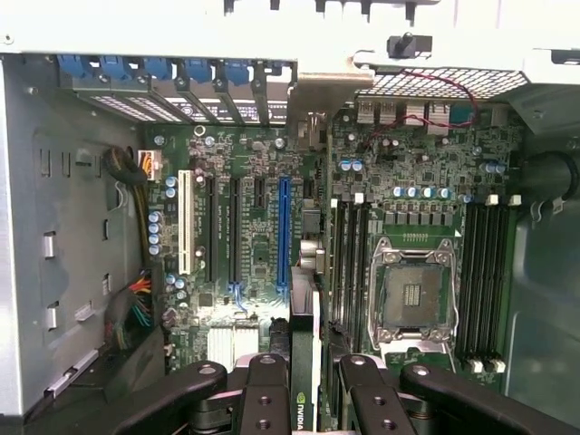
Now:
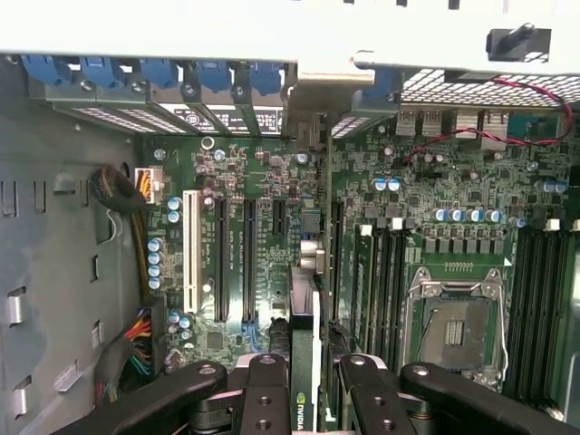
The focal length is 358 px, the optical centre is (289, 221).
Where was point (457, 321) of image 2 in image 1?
[414, 284]
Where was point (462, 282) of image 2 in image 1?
[418, 250]
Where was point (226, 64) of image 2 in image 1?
[208, 61]
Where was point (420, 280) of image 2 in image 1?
[381, 248]
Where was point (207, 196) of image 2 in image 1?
[198, 175]
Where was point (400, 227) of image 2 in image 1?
[361, 200]
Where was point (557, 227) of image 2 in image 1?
[496, 202]
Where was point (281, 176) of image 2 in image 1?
[262, 158]
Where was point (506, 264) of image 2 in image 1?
[456, 235]
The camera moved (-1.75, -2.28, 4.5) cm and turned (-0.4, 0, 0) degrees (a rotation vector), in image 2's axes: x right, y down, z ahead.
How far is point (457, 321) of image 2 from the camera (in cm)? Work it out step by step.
Same point in image 1: (414, 284)
Lens distortion: small
Corrected for the turn = (414, 284) rotated by (0.4, 0, 0) degrees = (414, 281)
Disparity in x = 414 - 457 = -43 px
Pixels from centre = 414 - 289 = 125 px
Depth = (focal length * move right - pixels from centre * move ahead) / disparity = (358 * (-1.75) - 125 * 4.5) / (-43) = (-626.5 - 562.5) / (-43) = -1189 / (-43) = 27.7 cm
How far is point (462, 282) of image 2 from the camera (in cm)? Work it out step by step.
Same point in image 1: (418, 250)
Lens distortion: small
Corrected for the turn = (418, 250) rotated by (0.4, 0, 0) degrees = (418, 247)
Disparity in x = 418 - 462 = -44 px
Pixels from centre = 418 - 289 = 129 px
Depth = (focal length * move right - pixels from centre * move ahead) / disparity = (358 * (-1.75) - 129 * 4.5) / (-44) = (-626.5 - 580.5) / (-44) = -1207 / (-44) = 27.4 cm
